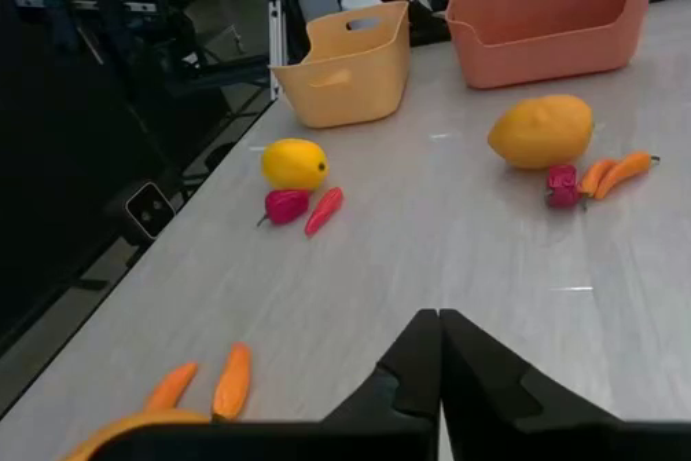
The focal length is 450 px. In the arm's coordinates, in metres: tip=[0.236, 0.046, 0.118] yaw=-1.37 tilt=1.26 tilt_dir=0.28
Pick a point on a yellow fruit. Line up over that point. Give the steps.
Yellow fruit: at (540, 132)
Going straight down, the gripper lands: below the image
Offset right in the image: about 0.077 m
Offset up in the image: about 0.234 m
Image right, in the arm's axes = (cos(yaw), sin(yaw)) = (cos(-1.37), sin(-1.37)) = (0.199, -0.980)
Image up, in the arm's axes = (-sin(yaw), cos(yaw)) = (0.980, 0.199)
Move = offset right * image right + offset up * image up = 0.077 * (0.199, -0.980) + 0.234 * (0.980, 0.199) = (0.245, -0.029) m
Target = tip + move = (0.236, 0.046) + (0.245, -0.029) = (0.481, 0.017) m
Length of the move = sqrt(0.245^2 + (-0.029)^2) = 0.247 m
Lined up before moving (within 0.02 m)? 0.247 >= 0.02, so no
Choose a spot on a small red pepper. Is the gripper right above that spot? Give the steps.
Small red pepper: at (330, 204)
Going straight down, the gripper lands: below the image
Offset right in the image: about -0.098 m
Offset up in the image: about 0.247 m
Image right, in the arm's axes = (cos(yaw), sin(yaw)) = (cos(-1.37), sin(-1.37)) = (0.199, -0.980)
Image up, in the arm's axes = (-sin(yaw), cos(yaw)) = (0.980, 0.199)
Move = offset right * image right + offset up * image up = -0.098 * (0.199, -0.980) + 0.247 * (0.980, 0.199) = (0.223, 0.145) m
Target = tip + move = (0.236, 0.046) + (0.223, 0.145) = (0.459, 0.191) m
Length of the move = sqrt(0.223^2 + 0.145^2) = 0.266 m
Lined up (within 0.02 m)? 0.266 >= 0.02, so no
